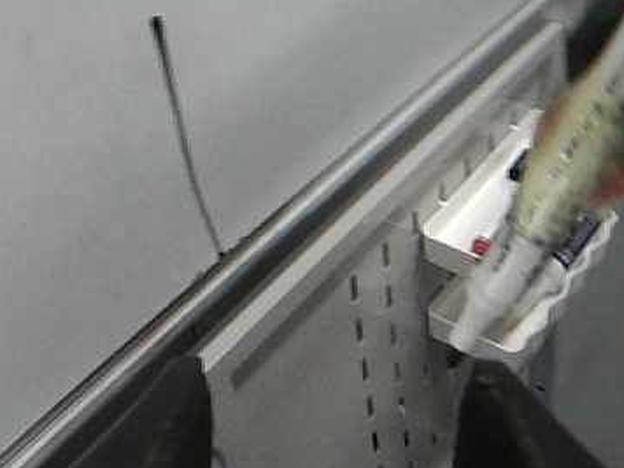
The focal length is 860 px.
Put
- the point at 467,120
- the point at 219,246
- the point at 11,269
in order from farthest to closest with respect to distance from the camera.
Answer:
the point at 467,120
the point at 219,246
the point at 11,269

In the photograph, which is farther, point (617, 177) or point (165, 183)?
point (165, 183)

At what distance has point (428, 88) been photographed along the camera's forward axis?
593 millimetres

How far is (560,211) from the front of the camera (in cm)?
19.7

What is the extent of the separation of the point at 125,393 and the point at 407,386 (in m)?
0.339

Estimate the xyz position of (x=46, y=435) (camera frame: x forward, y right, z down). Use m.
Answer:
(0.402, -0.119, 0.090)

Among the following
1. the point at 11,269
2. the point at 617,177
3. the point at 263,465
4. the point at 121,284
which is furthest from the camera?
the point at 263,465

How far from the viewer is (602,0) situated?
192mm

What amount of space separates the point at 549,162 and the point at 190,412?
0.407ft

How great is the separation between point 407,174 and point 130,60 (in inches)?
10.78

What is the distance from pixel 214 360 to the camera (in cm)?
48.9

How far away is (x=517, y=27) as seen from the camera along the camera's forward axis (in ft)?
2.180

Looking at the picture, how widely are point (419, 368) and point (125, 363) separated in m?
0.361

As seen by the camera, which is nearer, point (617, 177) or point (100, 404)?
point (617, 177)

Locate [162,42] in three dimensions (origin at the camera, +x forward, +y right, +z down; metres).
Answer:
(0.381, -0.066, -0.085)

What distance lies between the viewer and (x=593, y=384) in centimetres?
141.0

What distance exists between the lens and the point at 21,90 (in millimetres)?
331

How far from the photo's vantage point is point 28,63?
329 millimetres

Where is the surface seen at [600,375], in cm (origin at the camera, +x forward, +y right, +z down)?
(142.0, 47.0, 23.0)

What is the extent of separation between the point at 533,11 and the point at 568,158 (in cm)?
52.4

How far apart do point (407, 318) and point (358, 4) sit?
283mm

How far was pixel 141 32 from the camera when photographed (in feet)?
1.207

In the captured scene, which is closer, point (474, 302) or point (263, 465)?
point (474, 302)
